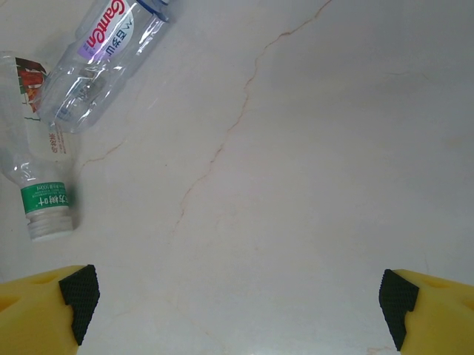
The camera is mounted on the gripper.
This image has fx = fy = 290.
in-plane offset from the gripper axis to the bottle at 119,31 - Left: 9.8 centimetres and up: 7.3 centimetres.
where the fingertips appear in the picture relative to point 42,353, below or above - Above.
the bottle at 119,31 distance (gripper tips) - 22.9 centimetres.
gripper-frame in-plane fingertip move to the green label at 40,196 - Left: 20.5 centimetres and down: 7.9 centimetres.
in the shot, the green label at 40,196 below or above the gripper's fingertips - Above.
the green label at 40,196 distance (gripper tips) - 28.9 centimetres.
